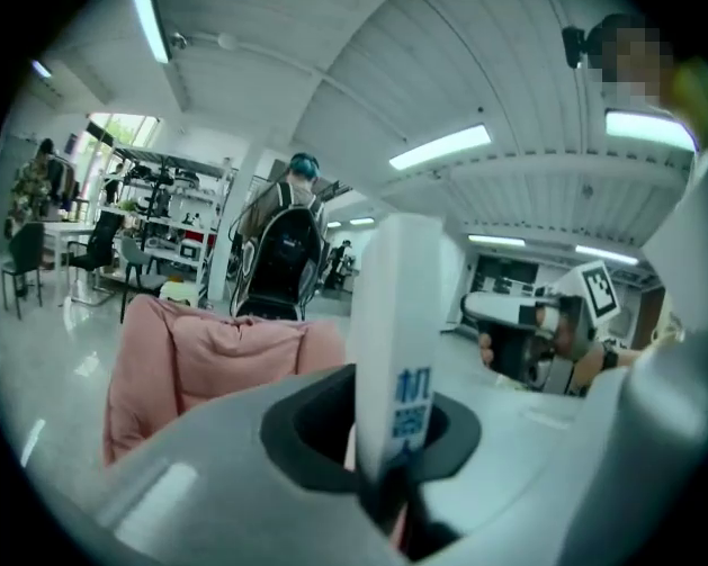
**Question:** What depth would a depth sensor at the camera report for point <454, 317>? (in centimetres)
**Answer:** 443 cm

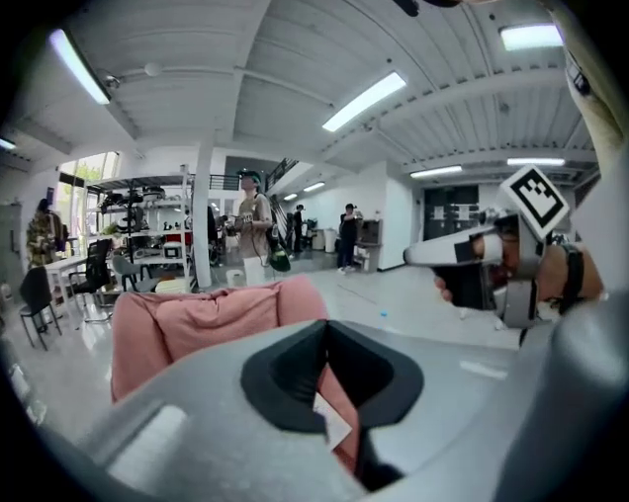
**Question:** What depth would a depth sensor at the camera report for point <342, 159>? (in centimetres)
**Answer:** 319 cm

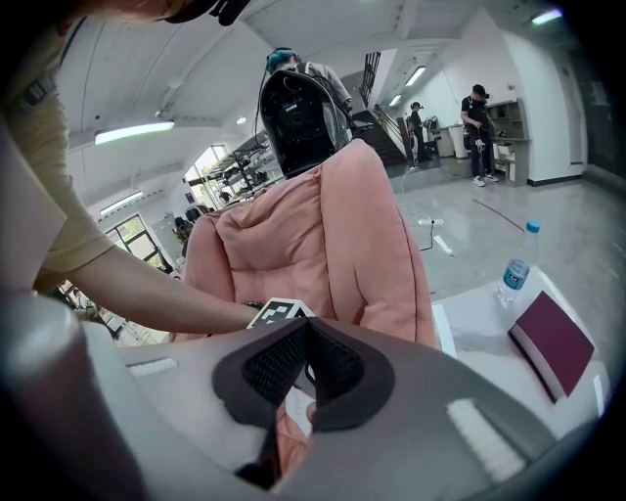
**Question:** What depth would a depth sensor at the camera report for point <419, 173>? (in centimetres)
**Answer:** 203 cm

